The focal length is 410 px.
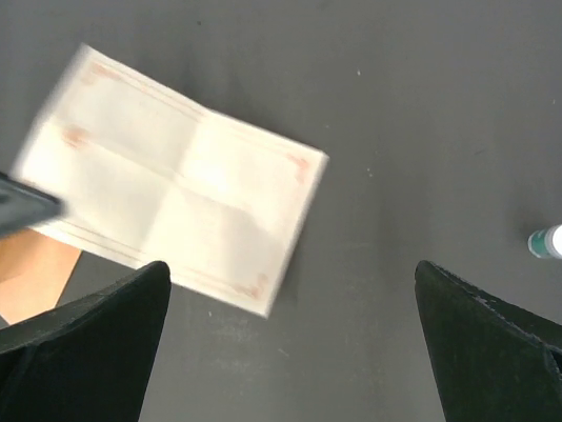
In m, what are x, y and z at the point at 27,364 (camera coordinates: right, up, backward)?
(-0.043, -0.026, -0.072)

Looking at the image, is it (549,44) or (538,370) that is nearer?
(538,370)

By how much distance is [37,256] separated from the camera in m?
0.471

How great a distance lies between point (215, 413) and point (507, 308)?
332mm

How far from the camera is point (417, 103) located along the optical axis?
1.073 feet

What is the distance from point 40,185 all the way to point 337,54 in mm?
258

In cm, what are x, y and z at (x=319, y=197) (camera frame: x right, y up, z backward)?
(3.3, 1.2, -35.0)

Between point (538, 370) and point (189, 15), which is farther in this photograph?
point (189, 15)

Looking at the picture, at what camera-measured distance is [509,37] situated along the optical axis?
12.04 inches

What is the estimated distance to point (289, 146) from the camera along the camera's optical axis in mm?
365

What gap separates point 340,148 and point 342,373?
0.184 m

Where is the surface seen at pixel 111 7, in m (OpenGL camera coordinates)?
(-0.191, 0.229, -0.471)

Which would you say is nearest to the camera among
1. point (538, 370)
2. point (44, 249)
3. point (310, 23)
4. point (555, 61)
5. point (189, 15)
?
point (538, 370)

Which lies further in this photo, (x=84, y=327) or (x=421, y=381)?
(x=421, y=381)

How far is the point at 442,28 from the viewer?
0.326 m

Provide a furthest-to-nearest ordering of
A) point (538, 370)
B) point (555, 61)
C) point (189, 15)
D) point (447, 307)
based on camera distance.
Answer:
point (189, 15) → point (555, 61) → point (447, 307) → point (538, 370)

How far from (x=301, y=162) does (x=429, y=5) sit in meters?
0.167

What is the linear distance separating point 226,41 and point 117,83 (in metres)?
0.126

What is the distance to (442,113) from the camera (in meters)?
0.319

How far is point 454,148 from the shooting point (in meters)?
0.312

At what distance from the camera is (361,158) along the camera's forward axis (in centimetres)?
34.0

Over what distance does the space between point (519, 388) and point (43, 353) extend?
91mm

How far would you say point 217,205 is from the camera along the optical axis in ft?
1.174
